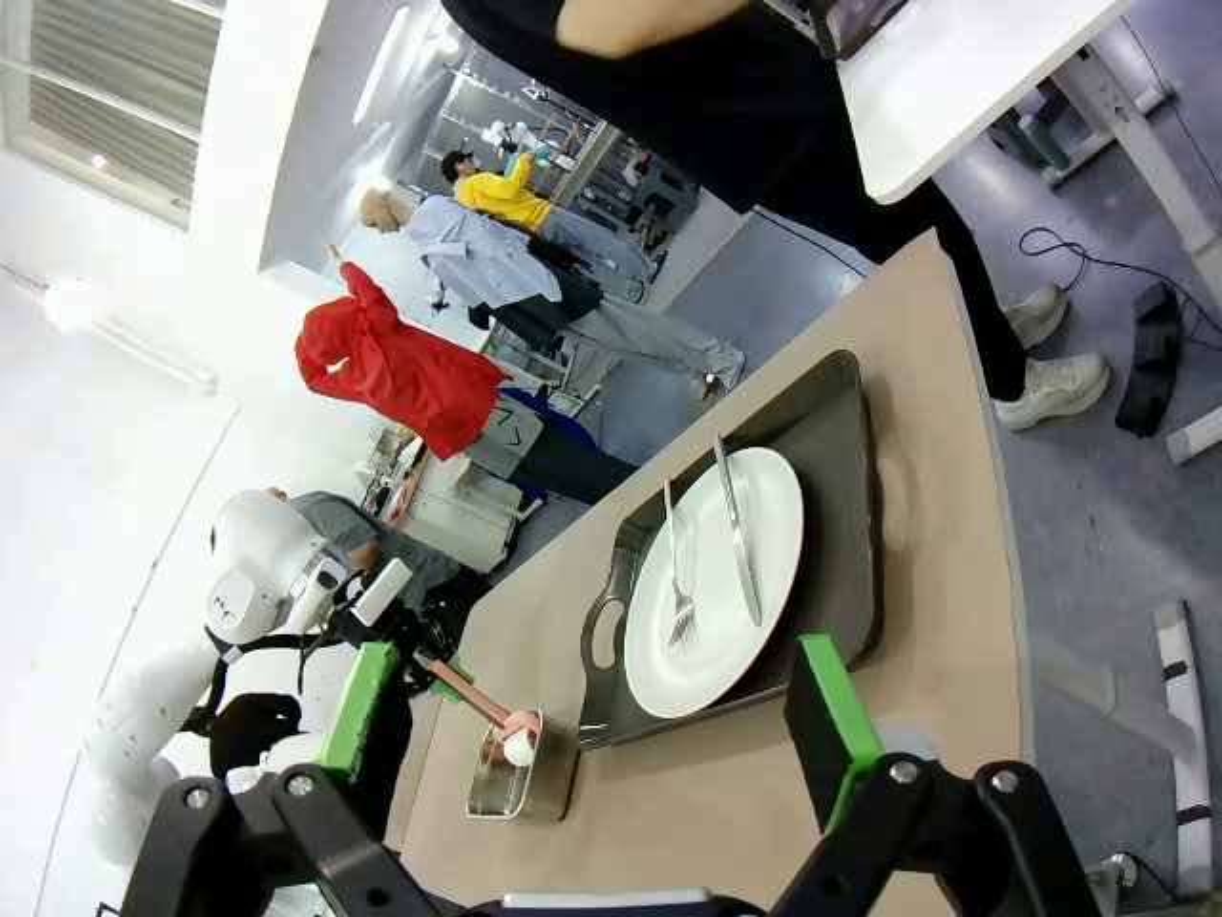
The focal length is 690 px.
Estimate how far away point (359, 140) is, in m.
4.145
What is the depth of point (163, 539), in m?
4.129
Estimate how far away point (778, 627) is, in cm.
52.3
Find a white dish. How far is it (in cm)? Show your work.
Location: (673, 679)
Edge pixels: (649, 713), (778, 455)
Size in the image = √((778 − 649)² + (713 − 455)²) = 288 px
True size ≈ 25.4 cm
Depth = focal length × true size ÷ size in the image = 690 × 25.4 ÷ 288 = 60.9 cm
